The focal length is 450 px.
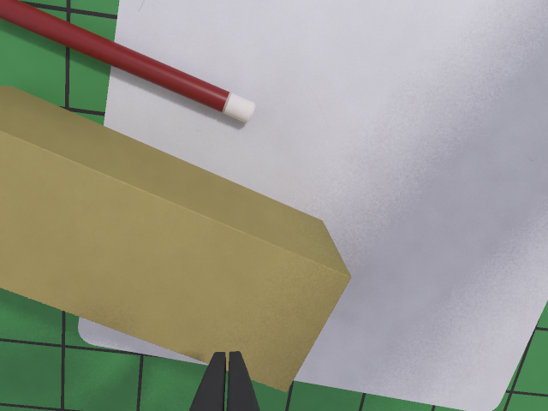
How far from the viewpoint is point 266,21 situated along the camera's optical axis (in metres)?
0.185

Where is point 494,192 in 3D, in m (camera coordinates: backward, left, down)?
(-0.213, -0.103, -0.006)

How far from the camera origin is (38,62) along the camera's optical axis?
184 mm

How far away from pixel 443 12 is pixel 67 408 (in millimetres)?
265

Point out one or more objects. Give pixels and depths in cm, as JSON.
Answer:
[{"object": "pen", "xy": [120, 56], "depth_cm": 17.6}, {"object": "block", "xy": [111, 229], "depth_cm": 14.4}]

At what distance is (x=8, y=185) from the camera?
0.137 meters

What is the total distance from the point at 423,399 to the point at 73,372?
0.187 meters

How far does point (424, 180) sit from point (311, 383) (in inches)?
4.76

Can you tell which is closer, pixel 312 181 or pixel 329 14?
pixel 329 14

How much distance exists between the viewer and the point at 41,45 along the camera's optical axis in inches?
7.16

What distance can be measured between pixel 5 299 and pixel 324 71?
0.611 feet

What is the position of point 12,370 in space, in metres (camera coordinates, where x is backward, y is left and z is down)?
(-0.226, 0.136, 0.085)

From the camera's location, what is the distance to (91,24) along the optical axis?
0.593 ft

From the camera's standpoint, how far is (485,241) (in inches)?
8.67

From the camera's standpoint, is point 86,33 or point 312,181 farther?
point 312,181

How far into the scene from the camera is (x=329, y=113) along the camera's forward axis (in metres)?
0.197

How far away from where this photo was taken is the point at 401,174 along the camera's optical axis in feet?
0.681
